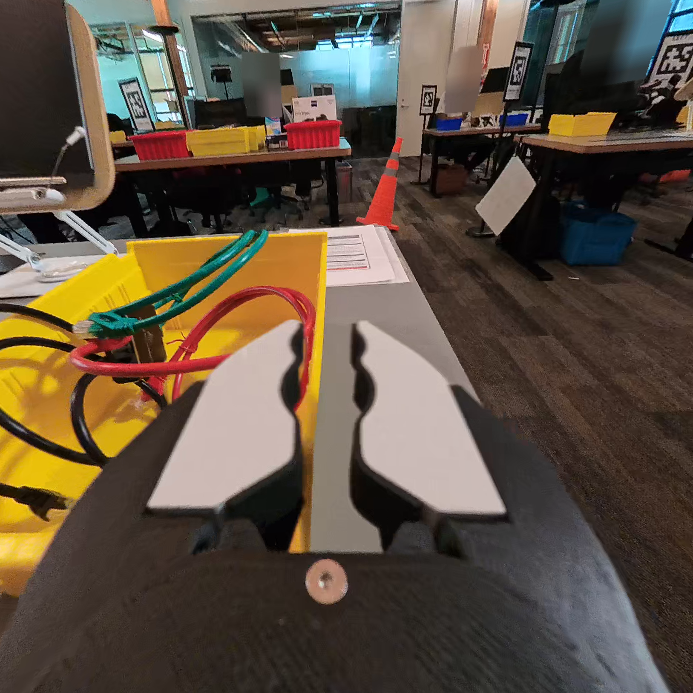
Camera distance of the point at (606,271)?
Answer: It's roughly 2.246 meters from the lens.
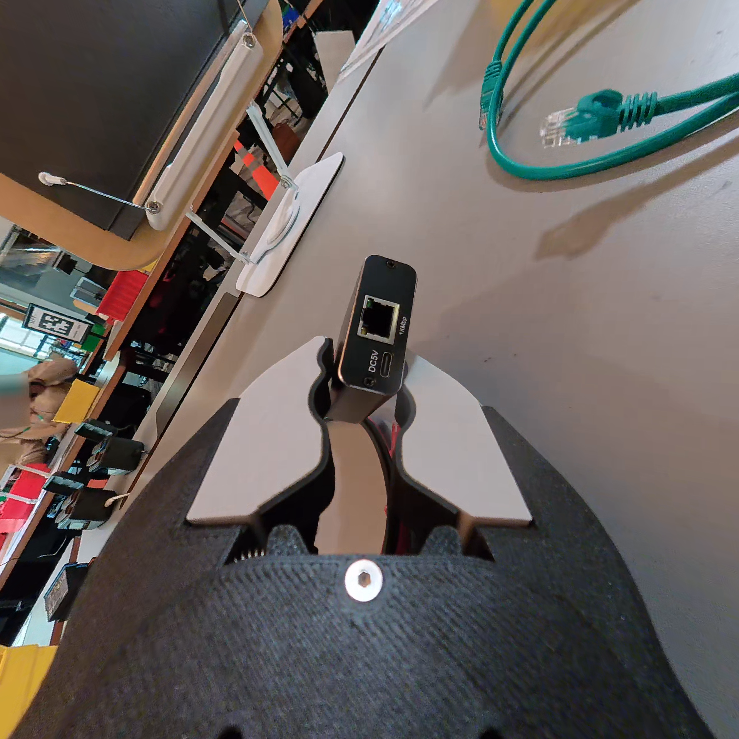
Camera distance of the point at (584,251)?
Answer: It's roughly 0.142 meters from the lens.
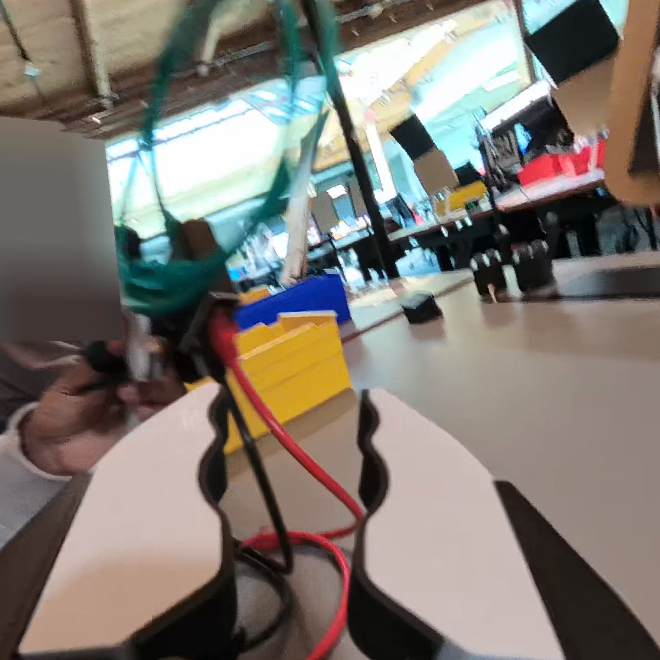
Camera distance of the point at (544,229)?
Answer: It's roughly 2.268 meters from the lens.
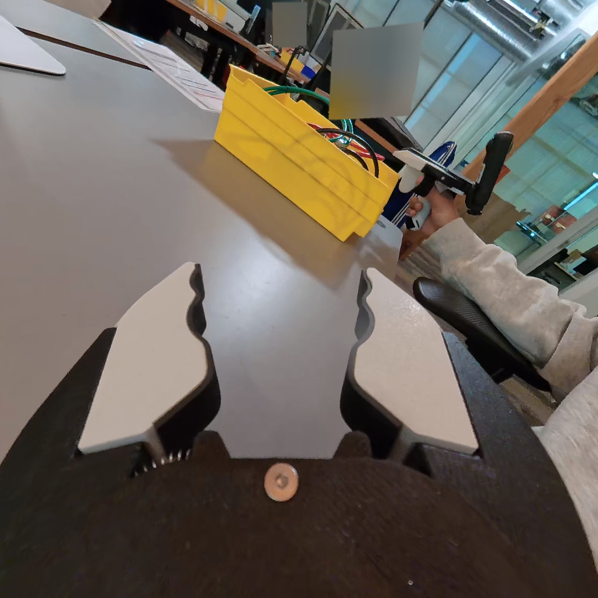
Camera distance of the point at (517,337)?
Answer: It's roughly 0.401 meters from the lens.
